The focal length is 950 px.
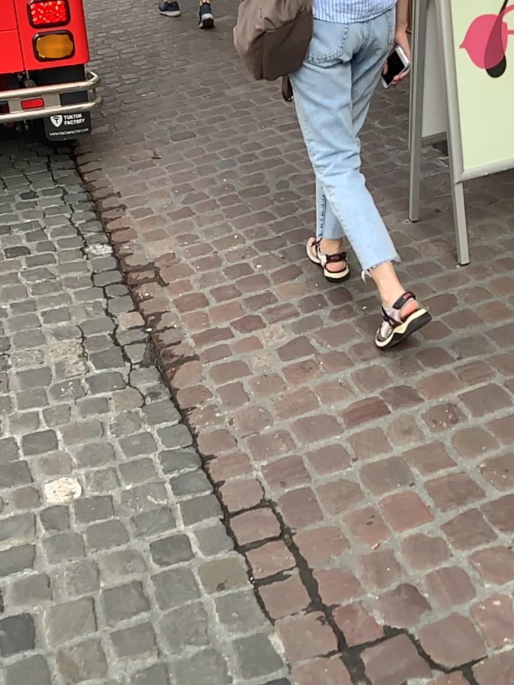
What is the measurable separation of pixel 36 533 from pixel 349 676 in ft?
2.51

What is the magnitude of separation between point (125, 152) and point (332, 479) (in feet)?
7.43

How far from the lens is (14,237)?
3433mm

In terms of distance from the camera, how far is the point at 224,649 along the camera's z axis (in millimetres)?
1847

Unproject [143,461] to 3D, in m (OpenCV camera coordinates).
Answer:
(-0.27, 0.29, 2.33)

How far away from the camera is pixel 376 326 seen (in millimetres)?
2649

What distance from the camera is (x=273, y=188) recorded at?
11.7 ft

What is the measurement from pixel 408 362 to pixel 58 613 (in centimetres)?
109

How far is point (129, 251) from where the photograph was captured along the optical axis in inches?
129

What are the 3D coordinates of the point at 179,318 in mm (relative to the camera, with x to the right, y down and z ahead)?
(-233, -74, 2876)

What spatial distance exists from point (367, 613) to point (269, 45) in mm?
1311

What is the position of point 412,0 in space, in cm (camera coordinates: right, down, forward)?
(47, -103, 279)

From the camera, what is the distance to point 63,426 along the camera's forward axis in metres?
2.47

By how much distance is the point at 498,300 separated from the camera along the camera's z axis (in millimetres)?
2704

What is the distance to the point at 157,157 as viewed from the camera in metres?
3.96

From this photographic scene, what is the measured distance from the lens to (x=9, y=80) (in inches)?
146

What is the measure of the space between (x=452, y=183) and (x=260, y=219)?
78cm
